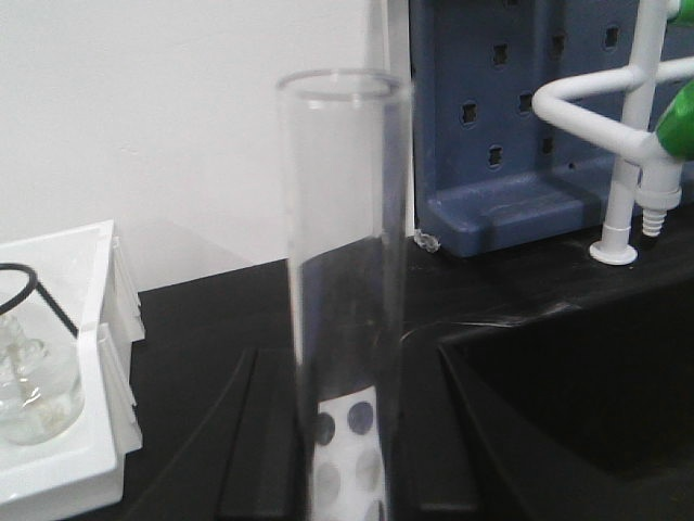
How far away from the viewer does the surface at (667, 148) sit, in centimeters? 31.6 cm.
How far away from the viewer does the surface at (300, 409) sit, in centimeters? 9.1 cm.
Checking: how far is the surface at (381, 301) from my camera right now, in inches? 3.5 in.
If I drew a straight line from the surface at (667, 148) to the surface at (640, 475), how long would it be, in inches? 16.2 in.
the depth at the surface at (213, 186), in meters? 0.558 m.
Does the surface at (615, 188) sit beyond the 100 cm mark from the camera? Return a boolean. False
